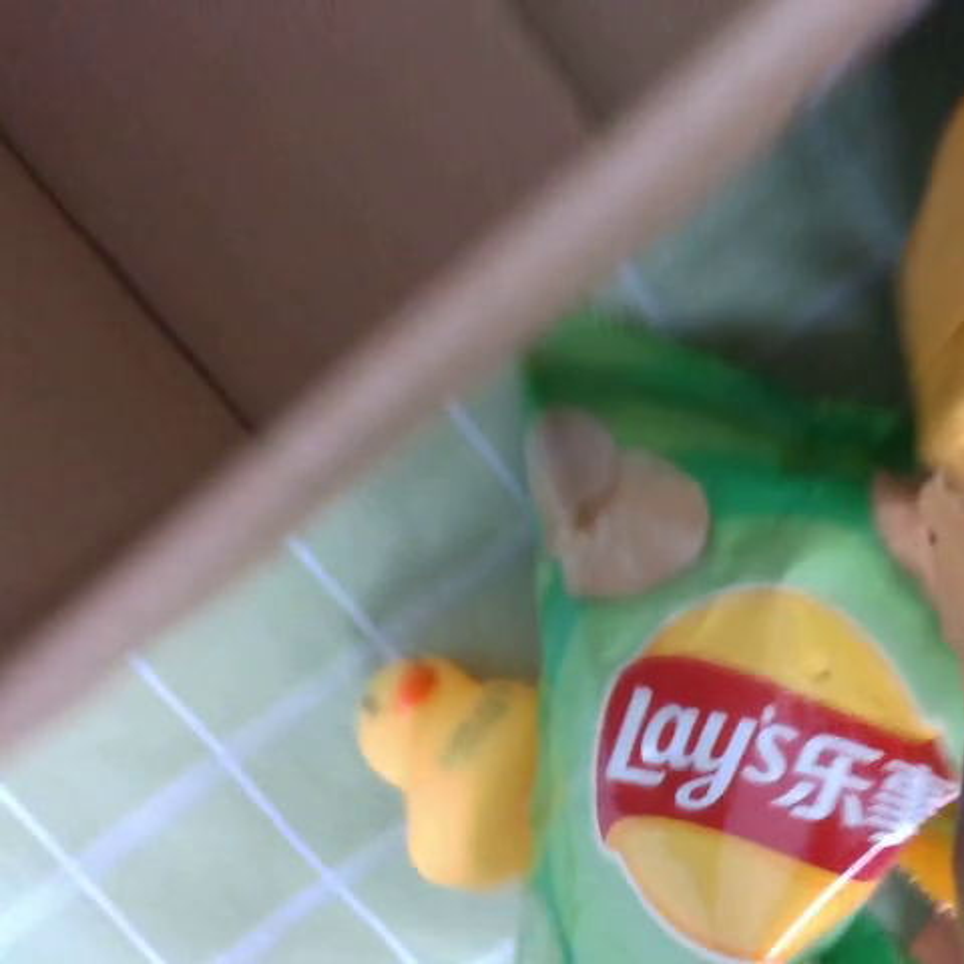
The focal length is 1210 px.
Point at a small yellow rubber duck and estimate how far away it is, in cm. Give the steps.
Pixel: (452, 774)
Edges: (439, 882), (451, 662)
Apparent size = √((451 − 439)² + (882 − 662)²) = 220 px
Actual size ≈ 4.7 cm
Distance from the camera = focal length × actual size ÷ apparent size = 1210 × 4.7 ÷ 220 = 25.9 cm
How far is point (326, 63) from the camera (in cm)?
25.1
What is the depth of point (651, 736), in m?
0.21
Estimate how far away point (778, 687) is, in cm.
20.7
